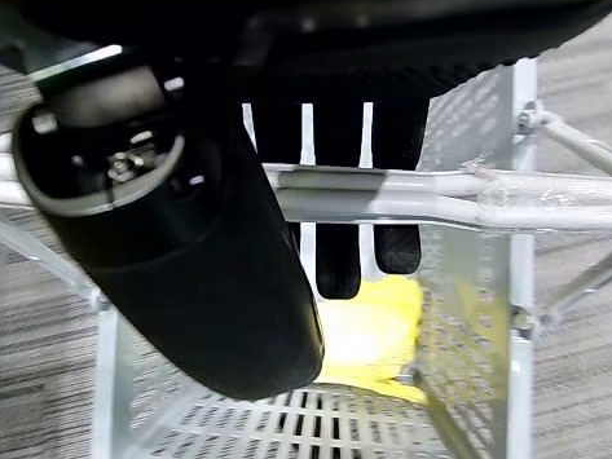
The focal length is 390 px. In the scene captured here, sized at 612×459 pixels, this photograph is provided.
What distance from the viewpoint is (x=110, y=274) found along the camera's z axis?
0.207ft

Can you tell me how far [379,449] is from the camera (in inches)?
11.43

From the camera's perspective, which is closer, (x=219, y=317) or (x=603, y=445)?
(x=219, y=317)

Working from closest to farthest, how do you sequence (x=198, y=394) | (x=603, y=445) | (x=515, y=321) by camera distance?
1. (x=515, y=321)
2. (x=198, y=394)
3. (x=603, y=445)

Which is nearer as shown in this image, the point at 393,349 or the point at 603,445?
the point at 393,349

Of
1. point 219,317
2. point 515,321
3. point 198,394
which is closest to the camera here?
point 219,317

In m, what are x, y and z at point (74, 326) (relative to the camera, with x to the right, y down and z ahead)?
(-0.391, 0.164, 0.662)

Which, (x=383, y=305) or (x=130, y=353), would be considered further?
(x=383, y=305)

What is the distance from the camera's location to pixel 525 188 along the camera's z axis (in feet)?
0.35

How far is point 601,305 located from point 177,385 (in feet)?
2.10

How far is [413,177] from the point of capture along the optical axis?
0.349 feet

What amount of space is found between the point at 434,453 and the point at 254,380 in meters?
0.26

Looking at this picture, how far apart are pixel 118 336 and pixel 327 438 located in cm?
17.2

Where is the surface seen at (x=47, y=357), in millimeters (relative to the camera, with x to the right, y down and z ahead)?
(-425, 210, 644)

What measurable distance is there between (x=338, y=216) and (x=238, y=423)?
0.27 meters

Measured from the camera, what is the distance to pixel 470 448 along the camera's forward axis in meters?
0.27

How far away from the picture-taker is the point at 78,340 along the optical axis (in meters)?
0.65

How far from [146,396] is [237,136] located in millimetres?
287

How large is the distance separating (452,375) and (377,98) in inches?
11.61

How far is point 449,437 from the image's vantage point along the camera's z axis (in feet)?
0.97

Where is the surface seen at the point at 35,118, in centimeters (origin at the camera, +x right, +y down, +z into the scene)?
(-4.1, -1.7, 5.9)

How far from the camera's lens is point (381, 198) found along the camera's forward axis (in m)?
0.11

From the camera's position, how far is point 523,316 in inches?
9.03
